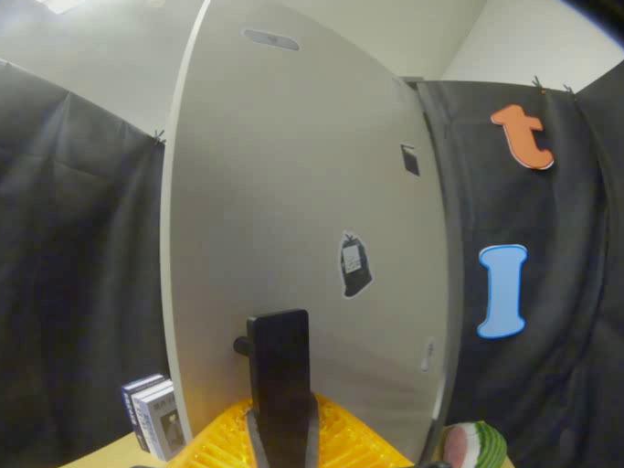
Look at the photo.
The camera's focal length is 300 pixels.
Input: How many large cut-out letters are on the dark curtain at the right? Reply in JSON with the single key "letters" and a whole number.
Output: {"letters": 2}
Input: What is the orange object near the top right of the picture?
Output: It is a cut-out of the lowercase letter t.
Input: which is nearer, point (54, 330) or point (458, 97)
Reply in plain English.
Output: It looks like point (54, 330) is nearer.
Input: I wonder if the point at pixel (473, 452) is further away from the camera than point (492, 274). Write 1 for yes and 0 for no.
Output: 0
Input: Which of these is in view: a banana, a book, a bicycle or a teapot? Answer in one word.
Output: Book
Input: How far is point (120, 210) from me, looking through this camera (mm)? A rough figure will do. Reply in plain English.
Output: Maybe 832mm.
